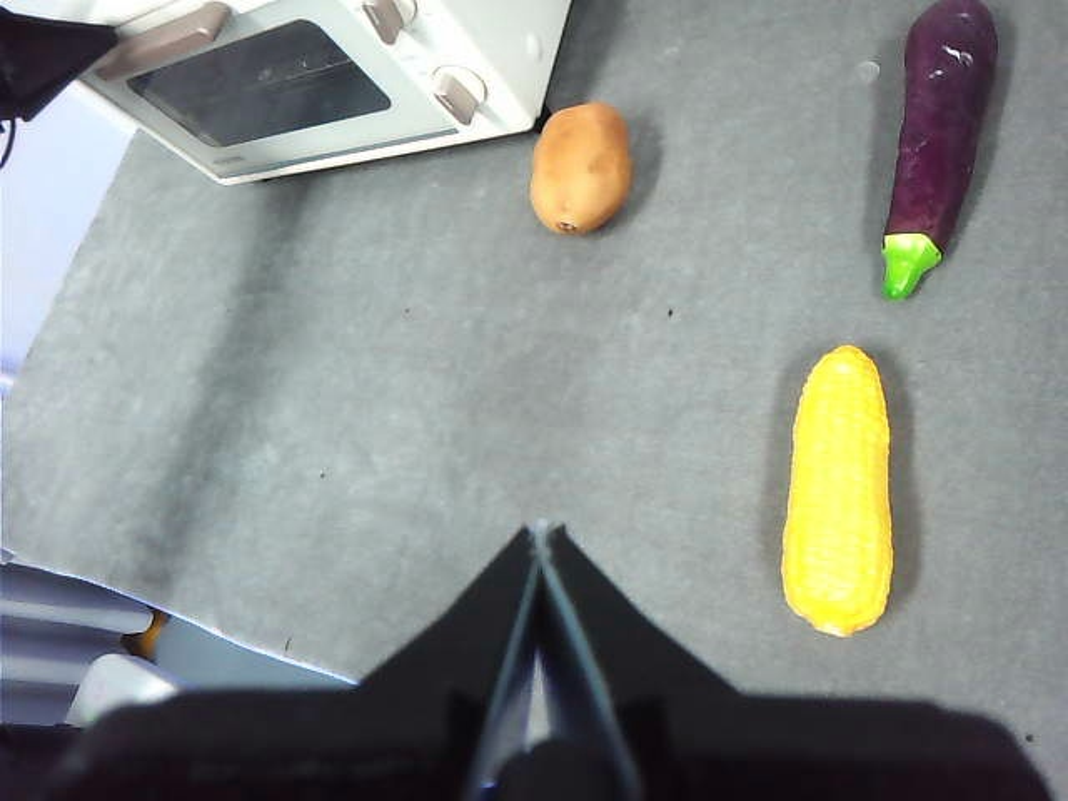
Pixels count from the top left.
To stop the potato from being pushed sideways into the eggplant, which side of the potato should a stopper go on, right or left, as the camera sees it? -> Right
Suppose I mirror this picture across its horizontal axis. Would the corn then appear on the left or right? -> Right
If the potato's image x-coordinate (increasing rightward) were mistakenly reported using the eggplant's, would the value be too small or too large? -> Too large
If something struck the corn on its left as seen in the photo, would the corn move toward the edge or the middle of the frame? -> The edge
